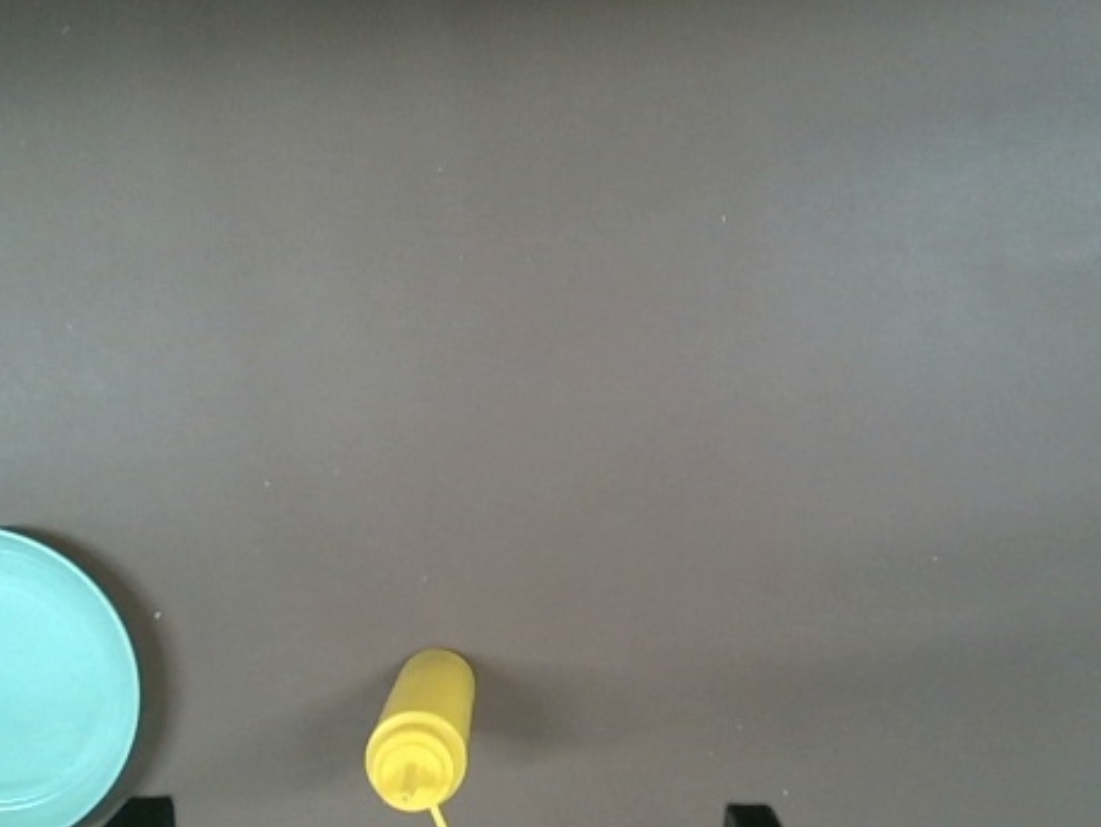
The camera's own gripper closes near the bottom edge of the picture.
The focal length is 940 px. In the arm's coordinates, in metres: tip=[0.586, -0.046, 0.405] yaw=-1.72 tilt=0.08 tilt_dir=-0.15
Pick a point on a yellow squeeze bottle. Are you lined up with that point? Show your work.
Yellow squeeze bottle: pixel (420, 746)
Spot straight below the gripper: (496, 554)
Error right in the image: about -0.034 m
Error up in the image: about -0.072 m
Image right, in the arm's axes = (cos(yaw), sin(yaw)) = (cos(-1.72), sin(-1.72)) = (-0.149, -0.989)
Image up, in the arm's axes = (-sin(yaw), cos(yaw)) = (0.989, -0.149)
Move = error right * image right + error up * image up = -0.034 * (-0.149, -0.989) + (-0.072) * (0.989, -0.149) = (-0.066, 0.044) m
Target = tip + move = (0.586, -0.046) + (-0.066, 0.044) = (0.520, -0.002) m
Distance to move = sqrt((-0.066)^2 + 0.044^2) = 0.079 m
Lined up (within 0.02 m)? 0.079 >= 0.02, so no
